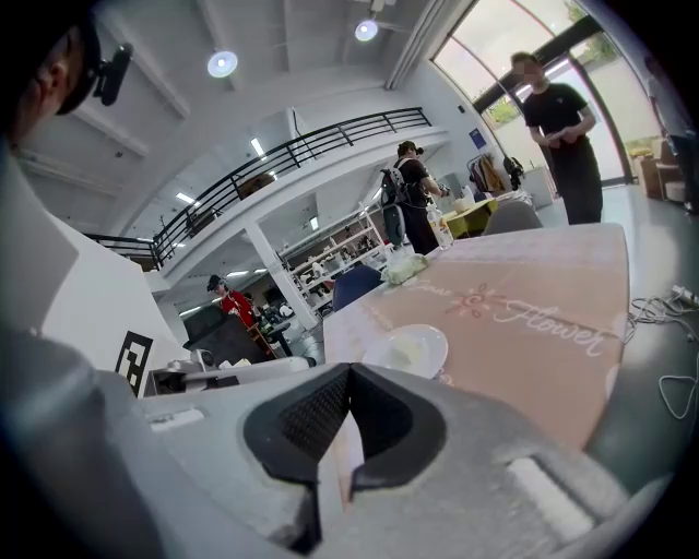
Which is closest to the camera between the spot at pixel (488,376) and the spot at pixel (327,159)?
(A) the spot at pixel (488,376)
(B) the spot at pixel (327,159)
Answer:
(A)
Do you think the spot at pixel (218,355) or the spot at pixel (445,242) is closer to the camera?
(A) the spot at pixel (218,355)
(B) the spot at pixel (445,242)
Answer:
(B)
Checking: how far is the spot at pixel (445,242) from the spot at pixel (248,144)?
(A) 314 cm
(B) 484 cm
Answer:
(B)
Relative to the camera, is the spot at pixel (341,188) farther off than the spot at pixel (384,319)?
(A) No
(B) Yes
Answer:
(B)
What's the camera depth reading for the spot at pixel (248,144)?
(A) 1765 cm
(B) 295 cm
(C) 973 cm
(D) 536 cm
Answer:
(B)
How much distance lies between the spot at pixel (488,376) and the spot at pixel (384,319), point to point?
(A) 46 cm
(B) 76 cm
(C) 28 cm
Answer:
(C)
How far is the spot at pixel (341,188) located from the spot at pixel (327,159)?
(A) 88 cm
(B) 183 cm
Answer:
(A)
